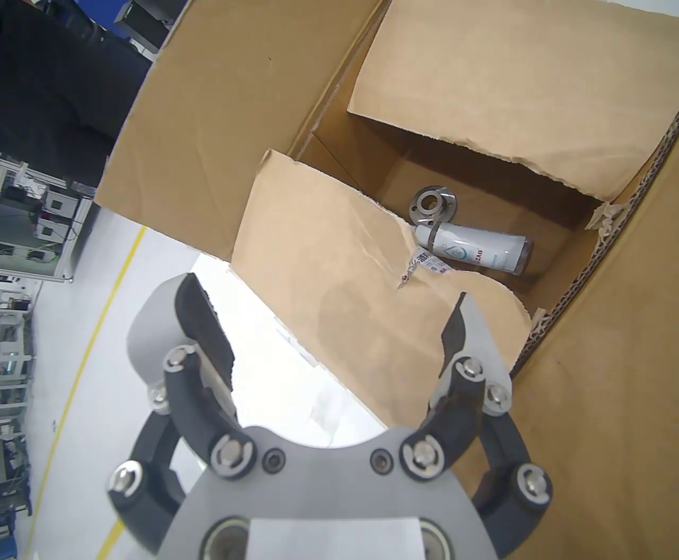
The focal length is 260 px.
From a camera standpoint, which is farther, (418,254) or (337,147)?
(337,147)

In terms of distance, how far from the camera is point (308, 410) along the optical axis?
1.214 ft

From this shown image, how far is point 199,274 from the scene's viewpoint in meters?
0.538

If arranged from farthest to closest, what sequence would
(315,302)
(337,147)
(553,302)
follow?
(337,147), (315,302), (553,302)

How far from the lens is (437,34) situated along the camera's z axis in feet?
0.570

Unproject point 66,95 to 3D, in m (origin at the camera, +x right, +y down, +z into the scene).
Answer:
(-0.742, -0.524, 0.626)

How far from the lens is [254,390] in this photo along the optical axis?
0.424 meters

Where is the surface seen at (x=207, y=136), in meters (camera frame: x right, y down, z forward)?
(-0.103, -0.122, 0.207)

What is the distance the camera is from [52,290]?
9.453 feet

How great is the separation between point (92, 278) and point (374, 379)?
122.49 inches

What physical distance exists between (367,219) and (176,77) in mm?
184

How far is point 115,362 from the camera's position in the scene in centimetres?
184.9

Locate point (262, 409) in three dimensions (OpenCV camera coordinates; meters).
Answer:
(-0.109, 0.210, 0.409)

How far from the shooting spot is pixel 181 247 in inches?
64.22

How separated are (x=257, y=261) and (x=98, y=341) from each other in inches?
105.24

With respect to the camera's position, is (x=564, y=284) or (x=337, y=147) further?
(x=337, y=147)

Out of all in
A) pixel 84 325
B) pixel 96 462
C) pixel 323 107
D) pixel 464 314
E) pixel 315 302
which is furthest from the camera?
pixel 84 325

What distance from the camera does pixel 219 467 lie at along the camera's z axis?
5.5 cm

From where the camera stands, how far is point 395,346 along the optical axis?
0.534 ft

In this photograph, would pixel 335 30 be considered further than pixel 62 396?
No

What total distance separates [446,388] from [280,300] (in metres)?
0.150

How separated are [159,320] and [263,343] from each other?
360 millimetres

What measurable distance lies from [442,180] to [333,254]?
0.729 ft
